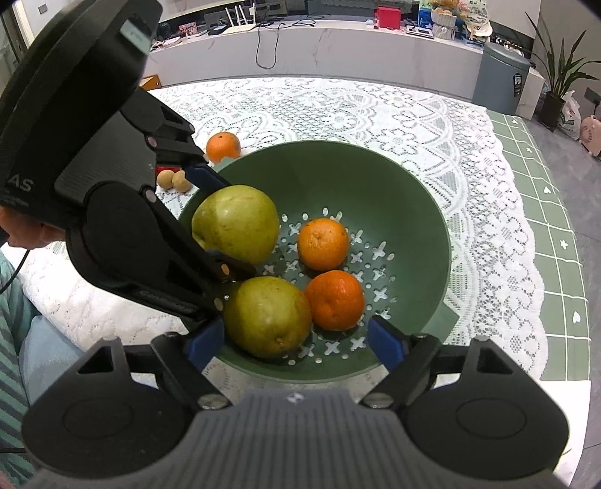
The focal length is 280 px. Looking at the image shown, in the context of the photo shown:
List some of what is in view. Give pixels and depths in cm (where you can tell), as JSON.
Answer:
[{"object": "yellow-green pear", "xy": [268, 316], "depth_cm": 16.9}, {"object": "counter", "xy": [301, 49], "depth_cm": 125.3}, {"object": "green grid mat", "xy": [556, 241]}, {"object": "green colander bowl", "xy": [413, 211], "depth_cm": 20.9}]

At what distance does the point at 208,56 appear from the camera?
1393 mm

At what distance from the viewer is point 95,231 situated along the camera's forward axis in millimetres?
84

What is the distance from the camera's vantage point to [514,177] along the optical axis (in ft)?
0.99

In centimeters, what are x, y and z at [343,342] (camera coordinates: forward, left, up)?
(21.7, -3.8, -7.1)

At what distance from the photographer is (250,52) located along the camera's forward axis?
132.6 cm

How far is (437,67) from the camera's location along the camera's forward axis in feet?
3.59

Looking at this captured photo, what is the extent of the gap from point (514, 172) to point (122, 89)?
1.471 ft

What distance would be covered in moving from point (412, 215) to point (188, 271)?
172 mm

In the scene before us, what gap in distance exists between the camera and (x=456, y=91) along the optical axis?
1162 mm

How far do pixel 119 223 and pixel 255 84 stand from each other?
0.53m

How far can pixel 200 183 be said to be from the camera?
0.20 meters

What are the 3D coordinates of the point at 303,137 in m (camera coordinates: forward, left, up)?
(0.373, -0.010, 0.162)

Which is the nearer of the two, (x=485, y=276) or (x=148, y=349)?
(x=148, y=349)

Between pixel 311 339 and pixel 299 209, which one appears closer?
pixel 311 339

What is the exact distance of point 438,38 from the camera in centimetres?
100.8

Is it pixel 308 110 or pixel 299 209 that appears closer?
pixel 299 209

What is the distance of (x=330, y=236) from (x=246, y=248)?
74 millimetres
